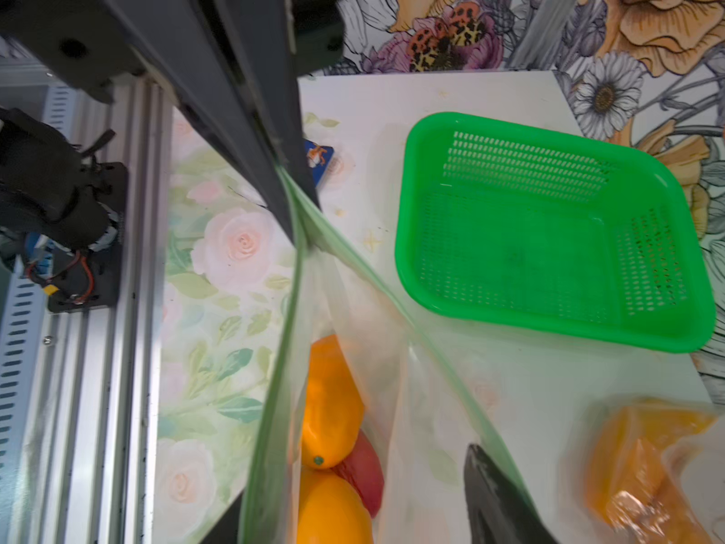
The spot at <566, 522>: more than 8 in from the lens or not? yes
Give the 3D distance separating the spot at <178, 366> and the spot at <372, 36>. 22.3 in
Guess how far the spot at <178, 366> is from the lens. 14.2 in
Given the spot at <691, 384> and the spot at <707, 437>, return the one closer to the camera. the spot at <707, 437>
